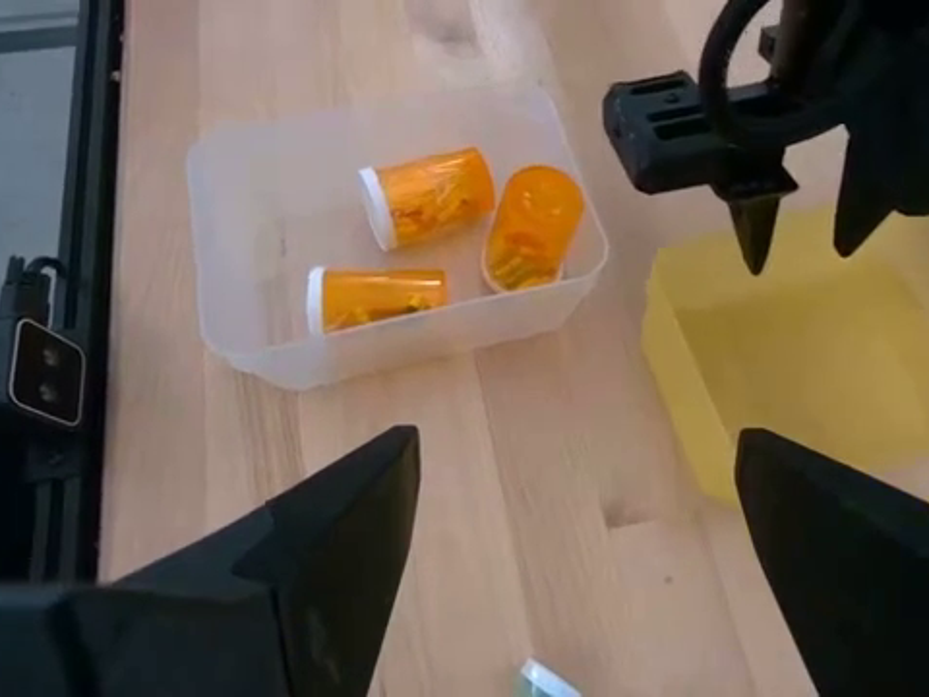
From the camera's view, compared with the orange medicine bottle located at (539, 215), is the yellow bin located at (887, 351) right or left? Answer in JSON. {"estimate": "right"}
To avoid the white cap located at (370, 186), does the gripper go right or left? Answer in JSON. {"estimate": "right"}
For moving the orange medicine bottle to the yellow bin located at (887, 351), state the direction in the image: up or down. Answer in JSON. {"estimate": "down"}
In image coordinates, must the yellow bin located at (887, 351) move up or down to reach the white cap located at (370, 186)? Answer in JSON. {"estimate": "up"}
